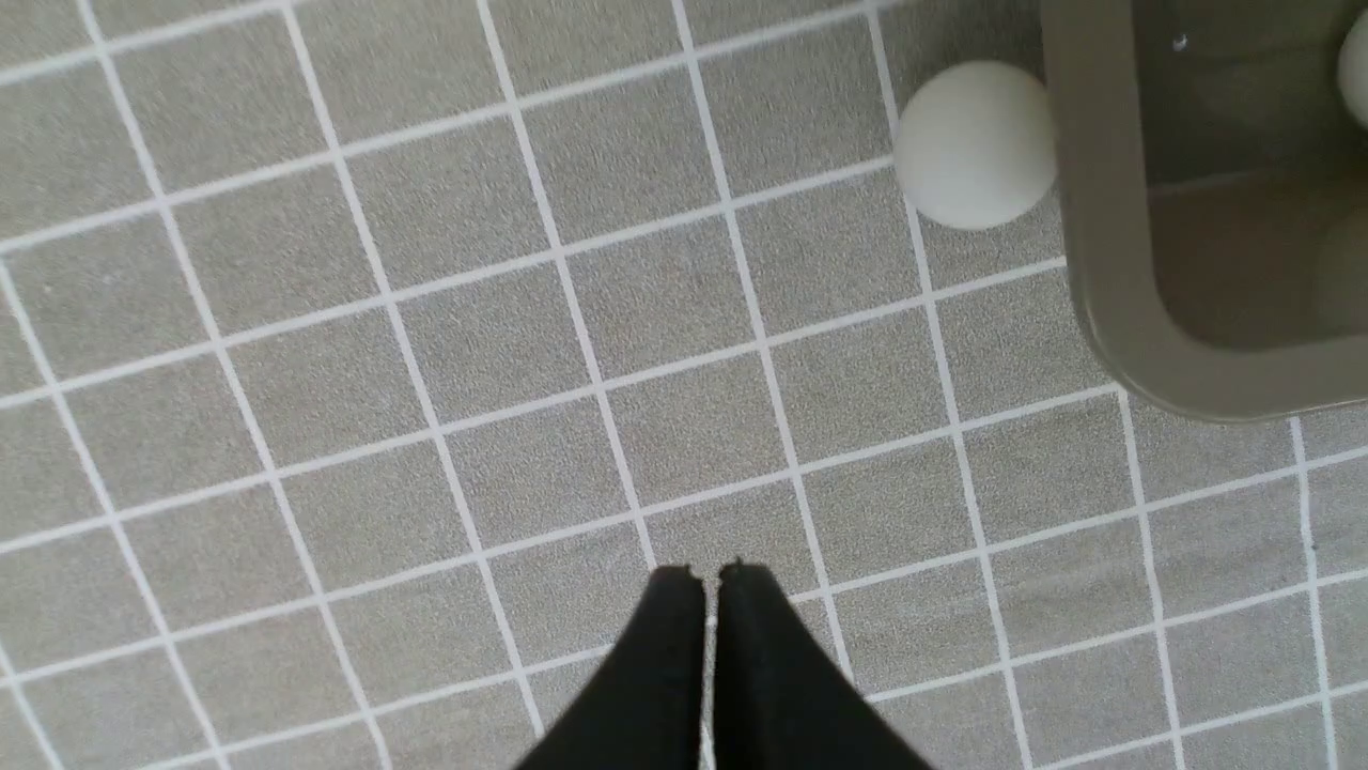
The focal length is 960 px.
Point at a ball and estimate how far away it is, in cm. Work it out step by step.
Location: (976, 162)
Endpoints: (963, 63), (984, 228)
Apparent span = sqrt((984 - 963)^2 + (228 - 63)^2) = 166 px
Real span ≈ 4.0 cm
Distance = focal length * real span / apparent span = 960 * 4.0 / 166 = 23.1 cm
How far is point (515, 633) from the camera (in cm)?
28.7
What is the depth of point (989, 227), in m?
0.240
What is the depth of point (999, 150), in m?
0.228
